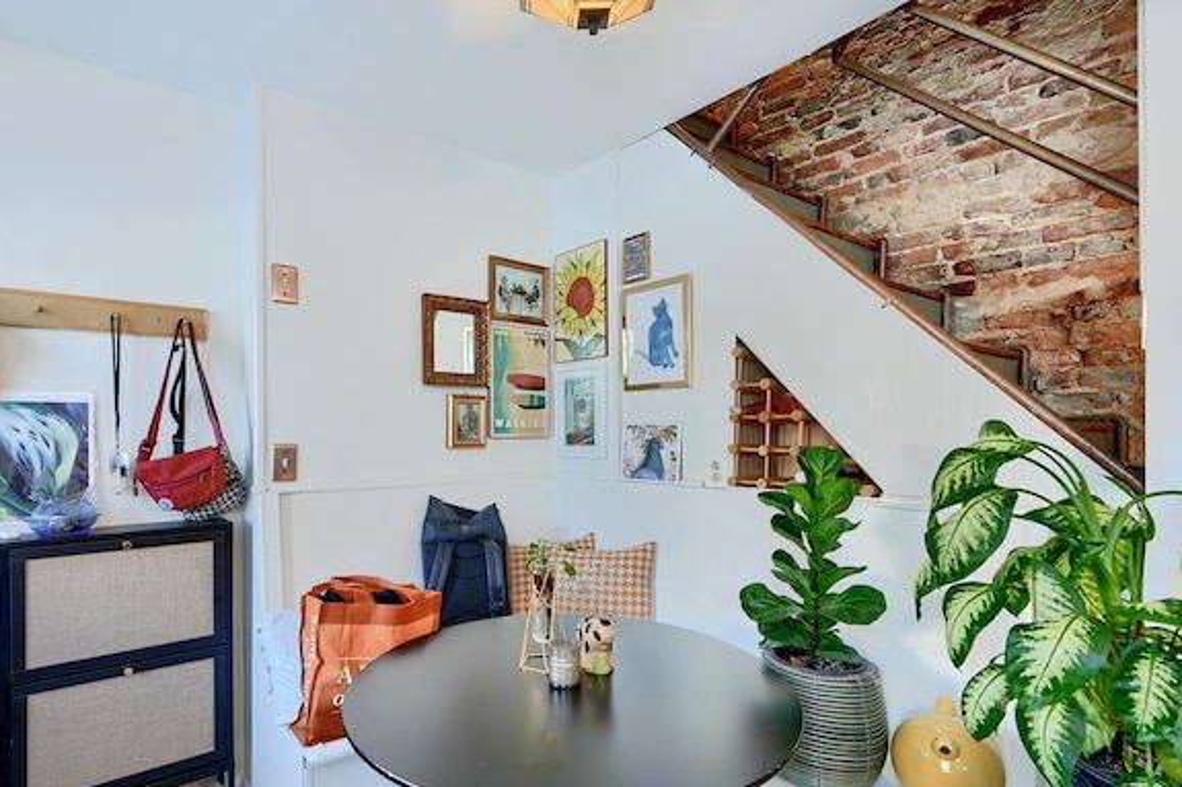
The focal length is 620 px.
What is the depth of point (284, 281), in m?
2.32
